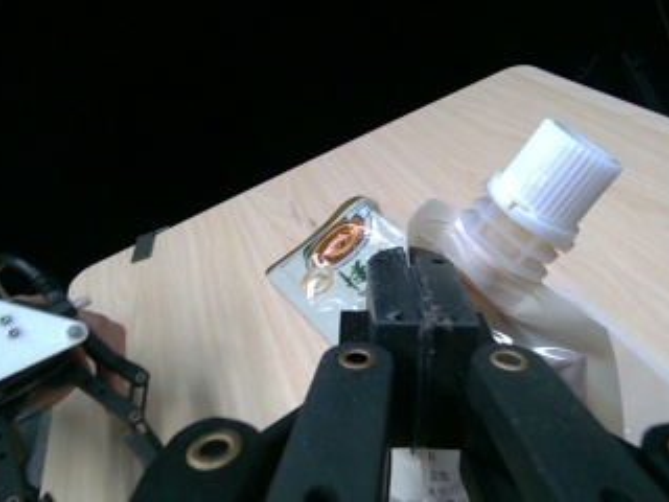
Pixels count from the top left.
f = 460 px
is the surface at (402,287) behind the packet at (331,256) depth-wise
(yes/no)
No.
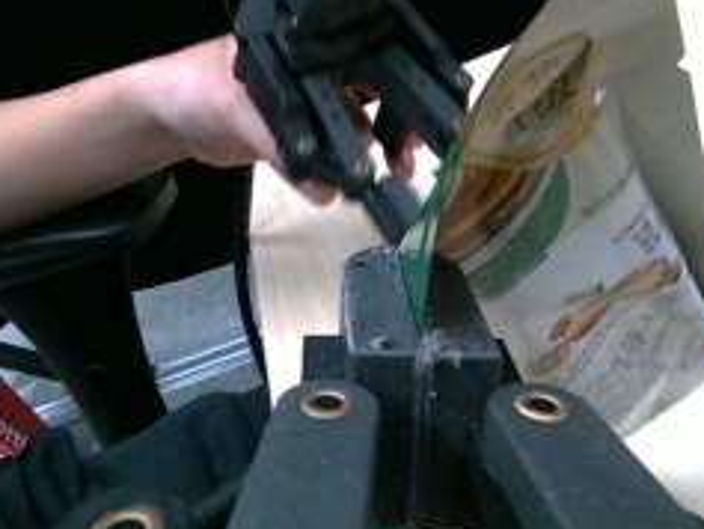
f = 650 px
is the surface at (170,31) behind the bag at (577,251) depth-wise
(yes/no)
Yes.
